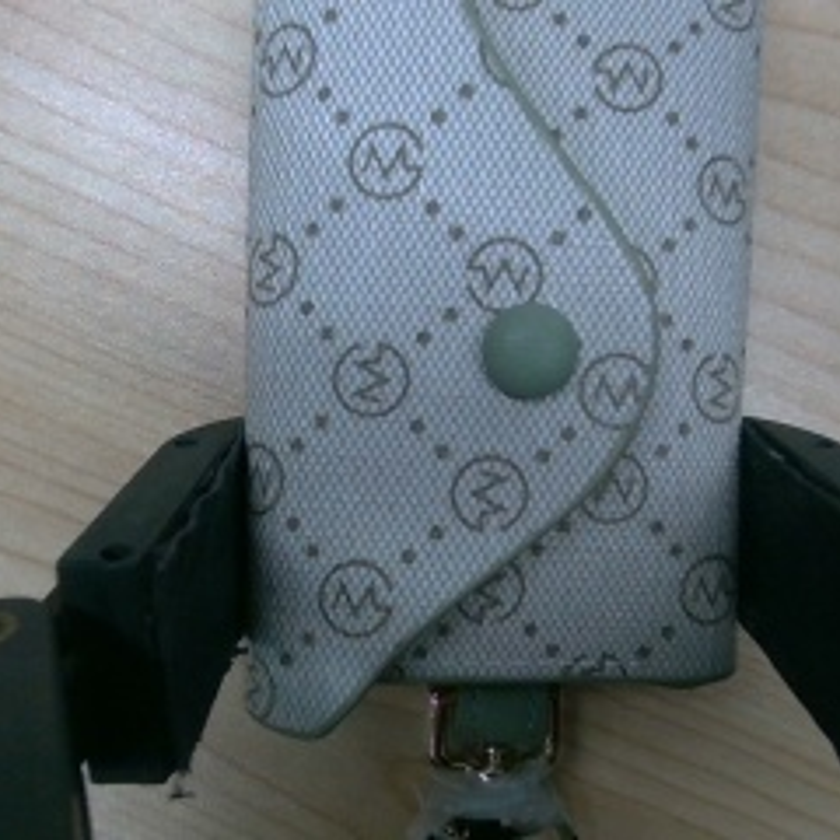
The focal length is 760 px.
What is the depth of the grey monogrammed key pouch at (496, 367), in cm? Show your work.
True size ≈ 5.2 cm
Opposite edges: (250, 367), (740, 367)
Size in the image = 740 − 250 = 490 px
Distance = focal length × true size / size in the image = 760 × 5.2 / 490 = 8.1 cm
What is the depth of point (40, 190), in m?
0.11
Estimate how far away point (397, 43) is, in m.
0.08
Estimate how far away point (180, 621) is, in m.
0.07
